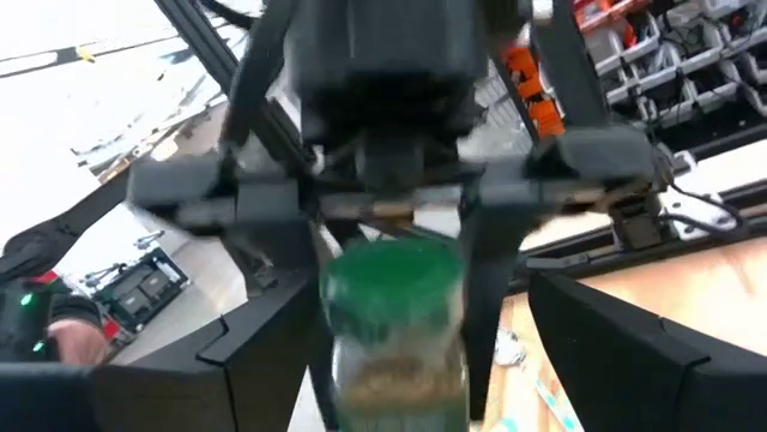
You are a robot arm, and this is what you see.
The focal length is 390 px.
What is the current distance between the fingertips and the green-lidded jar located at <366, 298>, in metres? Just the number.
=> 0.017
